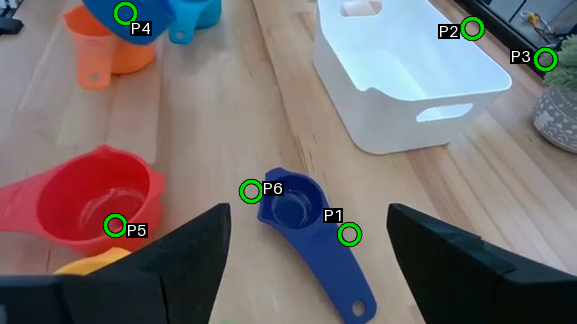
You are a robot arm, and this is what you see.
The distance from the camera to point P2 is 0.51 m.
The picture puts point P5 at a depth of 0.23 m.
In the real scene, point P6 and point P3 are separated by 0.36 m, point to point.
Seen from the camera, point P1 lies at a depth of 0.25 m.
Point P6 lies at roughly 0.27 m from the camera.
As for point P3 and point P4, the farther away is point P3.
